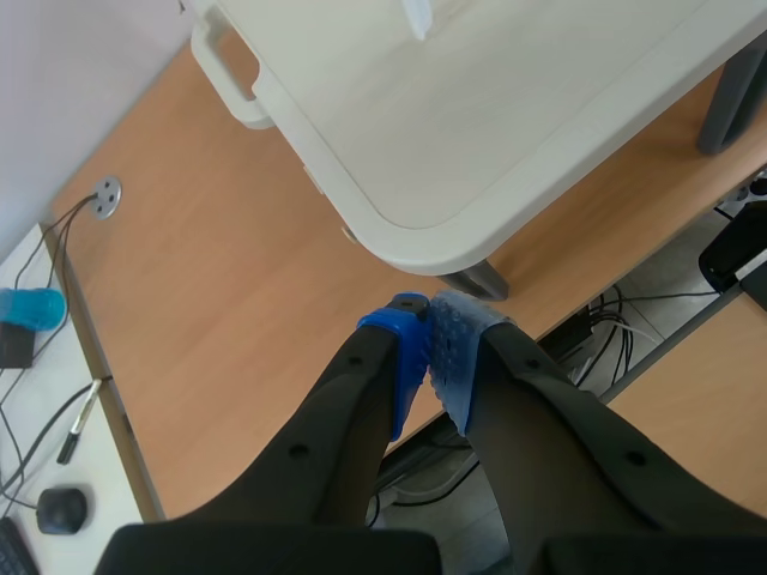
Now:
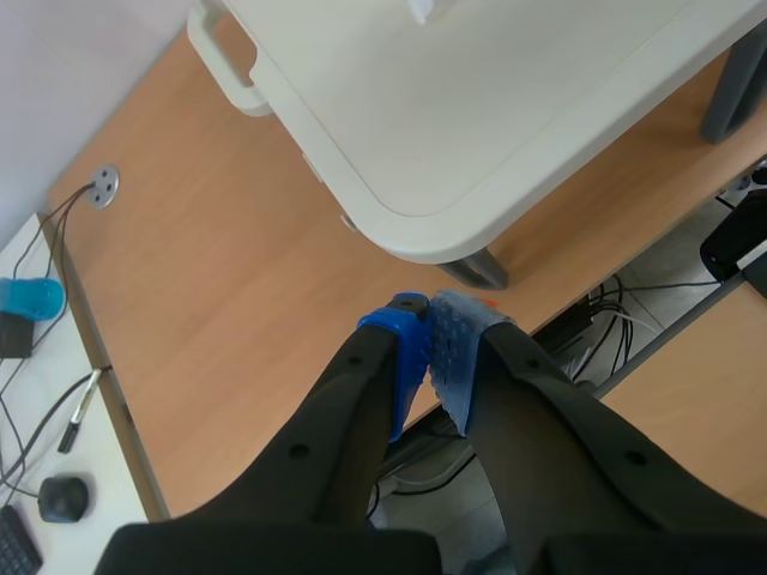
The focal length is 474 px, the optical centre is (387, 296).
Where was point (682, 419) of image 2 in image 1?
[683, 430]
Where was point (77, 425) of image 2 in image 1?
[76, 436]
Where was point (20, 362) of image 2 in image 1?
[21, 372]
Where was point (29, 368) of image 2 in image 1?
[29, 378]
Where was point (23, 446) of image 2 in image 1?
[22, 457]
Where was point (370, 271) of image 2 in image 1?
[371, 281]
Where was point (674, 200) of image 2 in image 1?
[672, 211]
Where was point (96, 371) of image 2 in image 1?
[96, 382]
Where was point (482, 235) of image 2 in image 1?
[482, 246]
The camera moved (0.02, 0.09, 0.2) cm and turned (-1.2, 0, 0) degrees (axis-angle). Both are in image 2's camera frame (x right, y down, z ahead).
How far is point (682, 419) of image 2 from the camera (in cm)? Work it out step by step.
In image 1: (683, 430)
Lens distortion: small
With the camera's turn undone = (683, 430) rotated by (1.2, 0, 0) degrees = (681, 419)
Parallax in x = 681 - 682 = -1 px, too small to triangulate
Estimated depth ≈ 38.1 cm
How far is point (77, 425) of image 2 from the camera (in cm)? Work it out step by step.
In image 1: (76, 436)
Lens distortion: small
With the camera's turn undone = (76, 436) rotated by (1.2, 0, 0) degrees = (78, 425)
Parallax in x = 78 - 77 = 1 px, too small to triangulate
Estimated depth ≈ 68.4 cm
